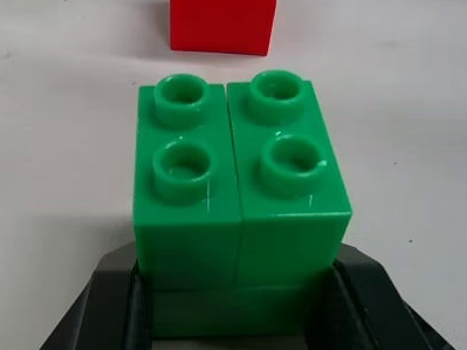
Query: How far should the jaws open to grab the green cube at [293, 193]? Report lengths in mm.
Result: Approximately 17 mm.
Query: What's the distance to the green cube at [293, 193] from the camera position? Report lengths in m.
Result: Approximately 0.072 m.
